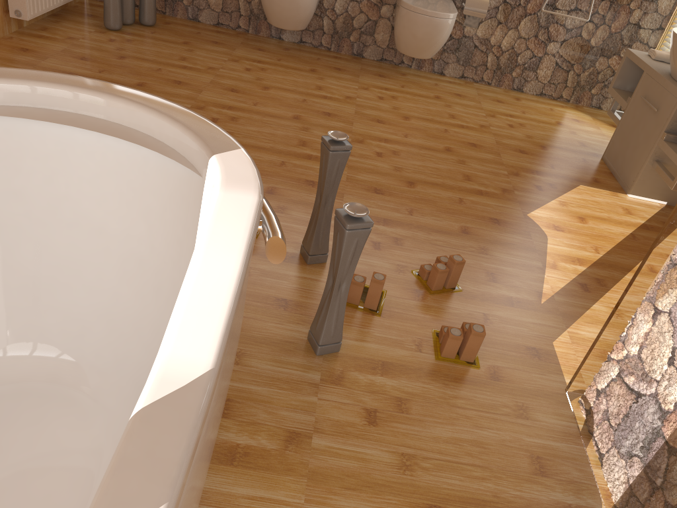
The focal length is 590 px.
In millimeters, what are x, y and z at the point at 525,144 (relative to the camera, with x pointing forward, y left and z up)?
(3450, -1099, 644)

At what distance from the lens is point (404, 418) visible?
158 centimetres

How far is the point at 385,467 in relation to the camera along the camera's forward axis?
1442mm

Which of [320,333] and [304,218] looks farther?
[304,218]

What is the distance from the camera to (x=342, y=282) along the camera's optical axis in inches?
62.8

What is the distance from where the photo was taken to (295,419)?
1510 mm

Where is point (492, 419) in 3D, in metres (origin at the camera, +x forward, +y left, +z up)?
(1.64, -0.43, -0.46)

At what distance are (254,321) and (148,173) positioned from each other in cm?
65

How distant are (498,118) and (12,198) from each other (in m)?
3.08

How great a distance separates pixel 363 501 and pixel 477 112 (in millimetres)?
2931

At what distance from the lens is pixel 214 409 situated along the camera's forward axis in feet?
2.81

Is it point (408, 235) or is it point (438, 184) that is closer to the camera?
point (408, 235)

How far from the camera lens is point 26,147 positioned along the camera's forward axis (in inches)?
50.4

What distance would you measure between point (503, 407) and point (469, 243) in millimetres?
862

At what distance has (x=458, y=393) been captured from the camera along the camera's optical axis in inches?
66.7

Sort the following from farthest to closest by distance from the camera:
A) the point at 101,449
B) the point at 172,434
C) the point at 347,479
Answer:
the point at 347,479
the point at 101,449
the point at 172,434

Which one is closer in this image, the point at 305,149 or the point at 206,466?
the point at 206,466

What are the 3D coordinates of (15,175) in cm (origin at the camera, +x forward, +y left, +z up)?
(130, 72, 17)

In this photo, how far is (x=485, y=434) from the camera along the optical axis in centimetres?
159

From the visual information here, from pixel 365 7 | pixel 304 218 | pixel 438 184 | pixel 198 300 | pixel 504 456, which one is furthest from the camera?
pixel 365 7

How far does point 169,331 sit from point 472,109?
3.32 meters

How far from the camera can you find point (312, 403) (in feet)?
5.12

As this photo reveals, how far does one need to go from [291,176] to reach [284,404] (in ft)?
4.17
